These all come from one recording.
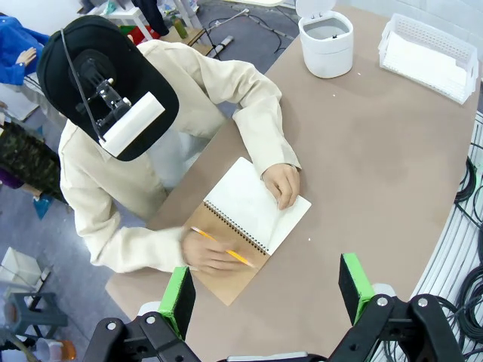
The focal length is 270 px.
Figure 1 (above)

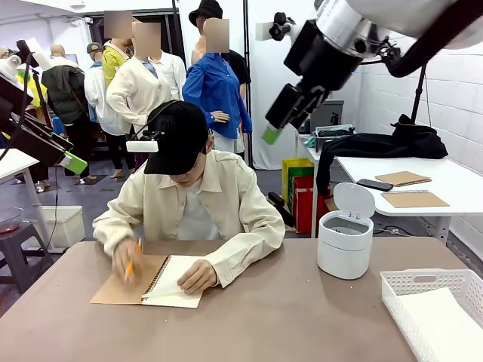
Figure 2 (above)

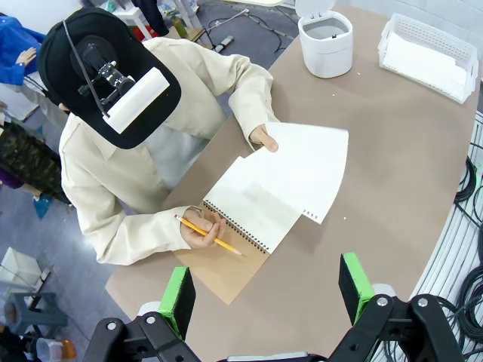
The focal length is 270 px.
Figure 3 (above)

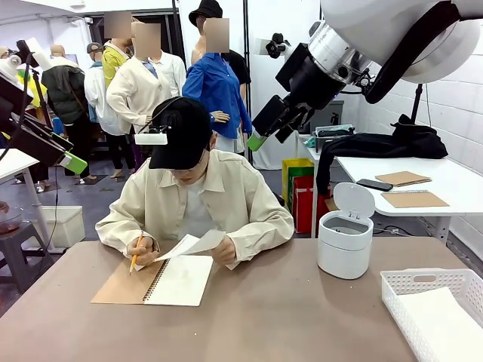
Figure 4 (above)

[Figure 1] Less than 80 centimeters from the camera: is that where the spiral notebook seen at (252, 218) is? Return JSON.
{"answer": true}
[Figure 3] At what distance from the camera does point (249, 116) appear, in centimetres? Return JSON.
{"answer_cm": 61}
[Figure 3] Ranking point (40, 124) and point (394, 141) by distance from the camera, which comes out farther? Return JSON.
{"answer": "point (40, 124)"}
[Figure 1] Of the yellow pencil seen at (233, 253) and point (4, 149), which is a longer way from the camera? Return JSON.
{"answer": "point (4, 149)"}
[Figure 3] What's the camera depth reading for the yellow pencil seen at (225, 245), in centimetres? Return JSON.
{"answer_cm": 54}
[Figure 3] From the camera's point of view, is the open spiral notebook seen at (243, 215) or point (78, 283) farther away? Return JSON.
{"answer": "point (78, 283)"}
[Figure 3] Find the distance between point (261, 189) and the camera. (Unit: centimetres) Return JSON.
{"answer_cm": 60}
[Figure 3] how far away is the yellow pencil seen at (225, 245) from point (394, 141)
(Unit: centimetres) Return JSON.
{"answer_cm": 45}
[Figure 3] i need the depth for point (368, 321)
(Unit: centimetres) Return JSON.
{"answer_cm": 8}
